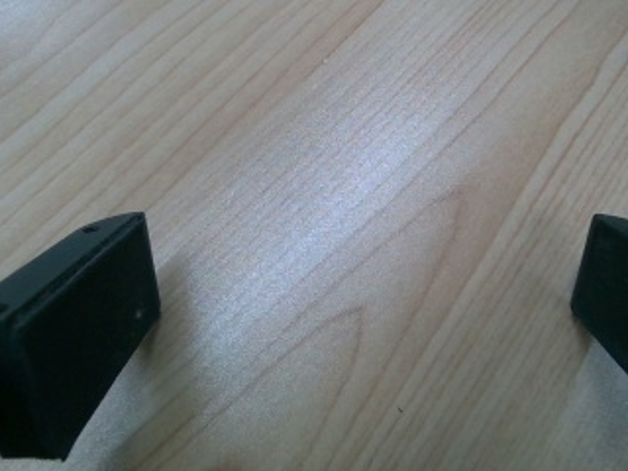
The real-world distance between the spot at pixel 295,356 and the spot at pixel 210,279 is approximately 3.4cm.
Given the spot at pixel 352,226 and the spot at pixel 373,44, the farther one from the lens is the spot at pixel 373,44.
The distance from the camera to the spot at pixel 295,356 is 12.0cm.
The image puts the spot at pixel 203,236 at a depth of 13.3cm.
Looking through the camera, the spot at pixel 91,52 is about 15.8cm away.
